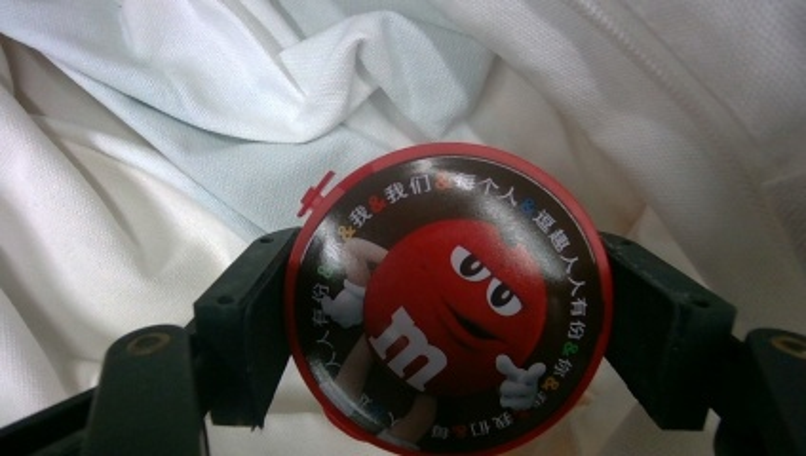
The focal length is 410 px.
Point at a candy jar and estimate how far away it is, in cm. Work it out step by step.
Pixel: (447, 299)
Edge pixels: (286, 298), (609, 298)
Apparent size = 609 - 286 = 323 px
True size ≈ 5.4 cm
Depth = focal length * true size / apparent size = 410 * 5.4 / 323 = 6.9 cm
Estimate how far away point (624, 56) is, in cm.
9.0
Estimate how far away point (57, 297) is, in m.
0.139
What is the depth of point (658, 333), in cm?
6.8
